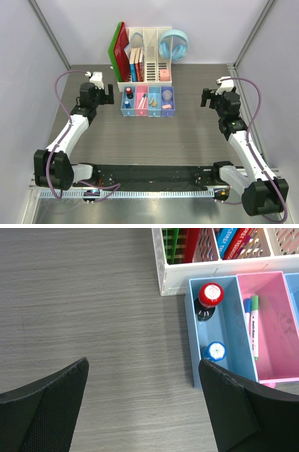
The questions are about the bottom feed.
To grasp the black red-topped stamp at (211, 295), the jaws have to slide right.
Relative to the gripper, the pink tray at (280, 335) is on the right.
The along-axis distance from the fingertips to the black red-topped stamp at (211, 295) works out to 5.4 inches.
In this image, the depth of the pink tray at (280, 335) is roughly 11.4 inches.
